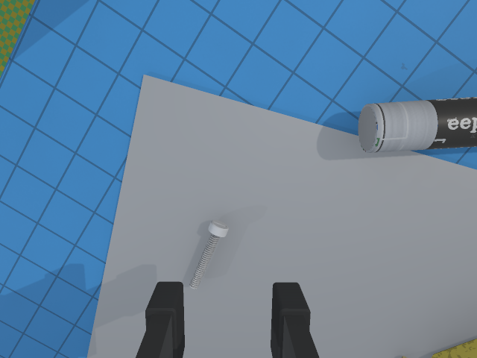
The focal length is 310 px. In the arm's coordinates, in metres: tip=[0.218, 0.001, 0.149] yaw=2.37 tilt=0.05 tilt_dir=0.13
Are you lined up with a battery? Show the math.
Battery: at (452, 123)
Spot straight below the gripper: (232, 231)
Error right in the image ≈ 0.088 m
Error up in the image ≈ 0.056 m
Image right, in the arm's axes = (cos(yaw), sin(yaw)) = (cos(2.37), sin(2.37)) = (-0.717, 0.697)
Image up, in the arm's axes = (-sin(yaw), cos(yaw)) = (-0.697, -0.717)
Move = error right × image right + error up × image up = 0.088 × (-0.717, 0.697) + 0.056 × (-0.697, -0.717) = (-0.102, 0.021) m
Target = tip + move = (0.218, 0.001) + (-0.102, 0.021) = (0.116, 0.022) m
Distance to move = √((-0.102)² + 0.021²) = 0.104 m
Lined up (within 0.02 m)? 0.104 ≥ 0.02, so no
